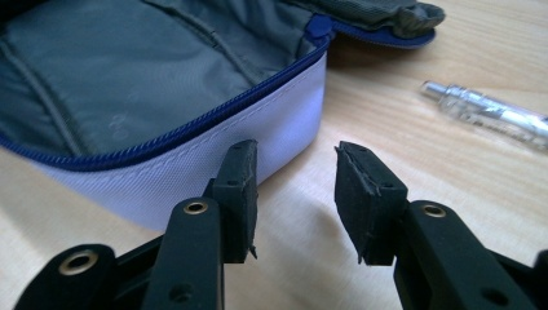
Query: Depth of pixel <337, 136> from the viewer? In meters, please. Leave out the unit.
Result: 0.139
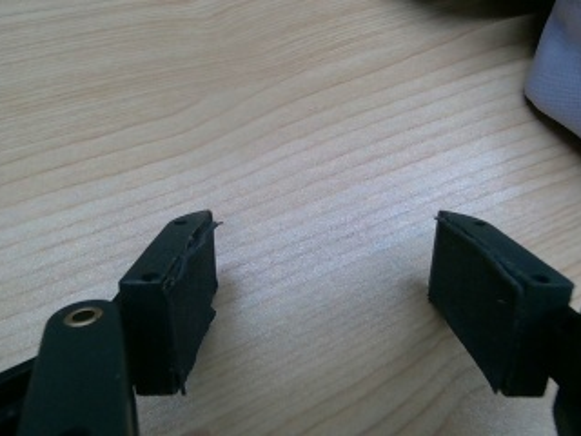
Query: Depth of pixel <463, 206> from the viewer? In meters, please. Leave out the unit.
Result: 0.123
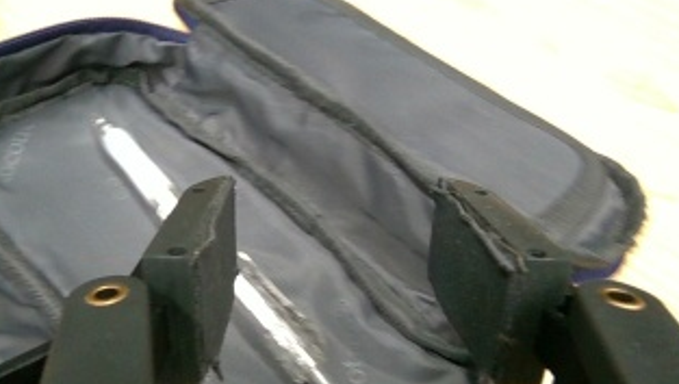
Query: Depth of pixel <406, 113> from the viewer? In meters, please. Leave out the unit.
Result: 0.196
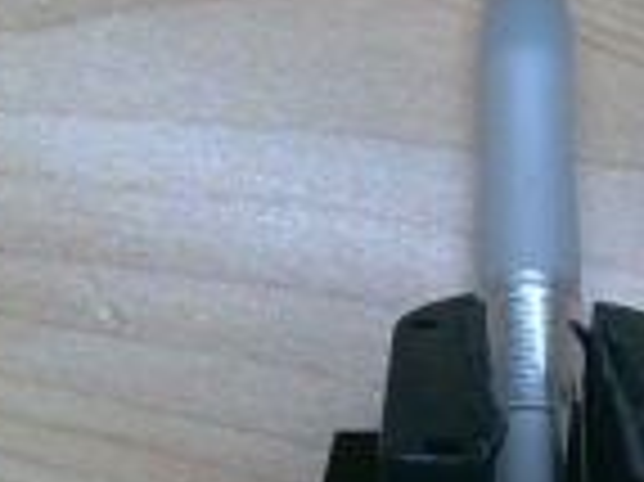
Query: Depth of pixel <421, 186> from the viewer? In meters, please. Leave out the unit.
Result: 0.124
